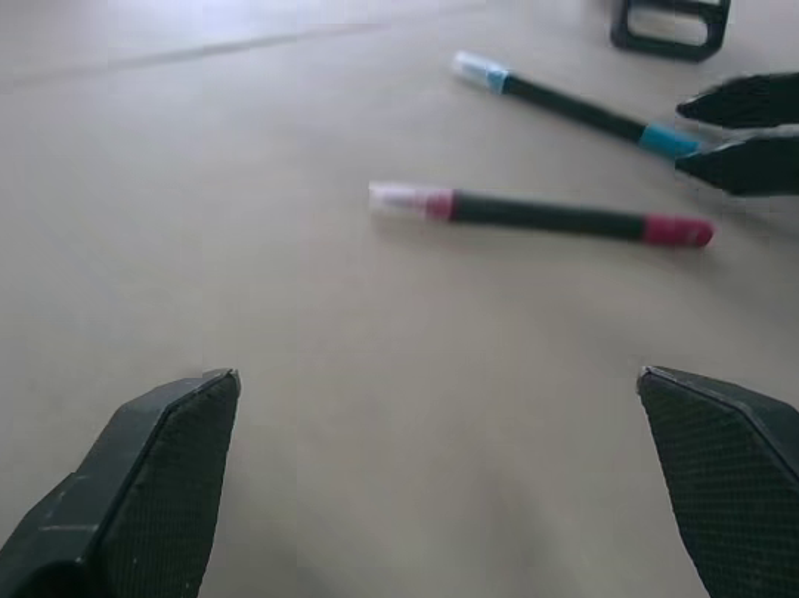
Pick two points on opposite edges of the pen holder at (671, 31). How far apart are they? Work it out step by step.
Real span ≈ 7.4 cm
Edges: (612, 31), (724, 31)
Apparent span = 724 − 612 = 112 px
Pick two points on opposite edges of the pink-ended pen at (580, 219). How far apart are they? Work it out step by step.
Real span ≈ 13.3 cm
Edges: (371, 196), (712, 235)
Apparent span = √((712 − 371)² + (235 − 196)²) = 343 px
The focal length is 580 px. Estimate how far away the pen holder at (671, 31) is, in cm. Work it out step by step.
Distance from the camera = focal length × real span ÷ apparent span = 580 × 7.4 ÷ 112 = 38.3 cm
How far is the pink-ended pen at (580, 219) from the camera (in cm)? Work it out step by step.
Distance from the camera = focal length × real span ÷ apparent span = 580 × 13.3 ÷ 343 = 22.5 cm
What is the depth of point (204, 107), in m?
0.235
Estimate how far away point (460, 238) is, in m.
0.205
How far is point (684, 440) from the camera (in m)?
0.087
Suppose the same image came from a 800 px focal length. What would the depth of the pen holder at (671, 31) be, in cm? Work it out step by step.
Distance from the camera = focal length × real span ÷ apparent span = 800 × 7.4 ÷ 112 = 52.9 cm
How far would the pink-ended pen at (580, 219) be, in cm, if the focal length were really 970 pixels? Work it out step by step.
Distance from the camera = focal length × real span ÷ apparent span = 970 × 13.3 ÷ 343 = 37.6 cm
